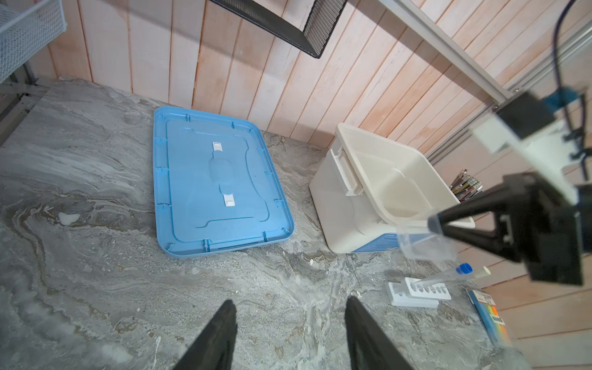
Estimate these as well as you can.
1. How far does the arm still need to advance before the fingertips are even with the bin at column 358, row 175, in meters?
0.276 m.
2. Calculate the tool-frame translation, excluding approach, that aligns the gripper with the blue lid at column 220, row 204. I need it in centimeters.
12.7 cm left, 11.1 cm down.
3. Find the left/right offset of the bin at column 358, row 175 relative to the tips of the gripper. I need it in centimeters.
12.6 cm right.
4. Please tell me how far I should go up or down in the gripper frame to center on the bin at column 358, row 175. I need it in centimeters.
5.3 cm down.
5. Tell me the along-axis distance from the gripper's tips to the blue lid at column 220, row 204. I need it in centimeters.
28.2 cm.
